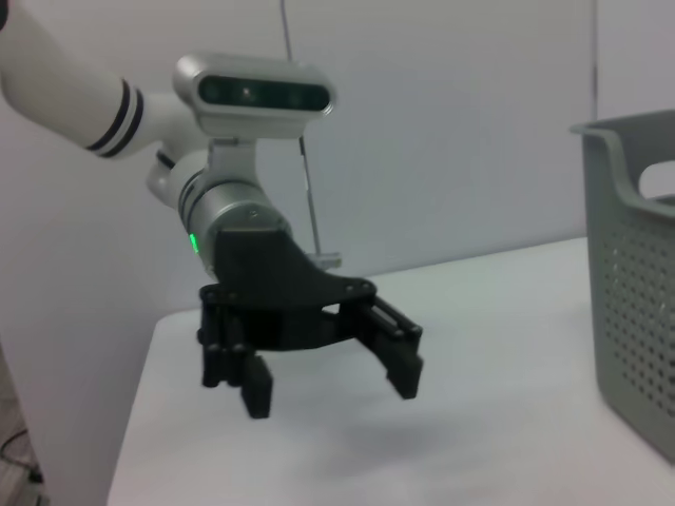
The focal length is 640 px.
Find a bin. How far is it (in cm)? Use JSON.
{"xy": [633, 273], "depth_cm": 39.4}
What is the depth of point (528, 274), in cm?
77.8
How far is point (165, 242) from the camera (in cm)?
81.7
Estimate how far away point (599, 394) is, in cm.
49.2
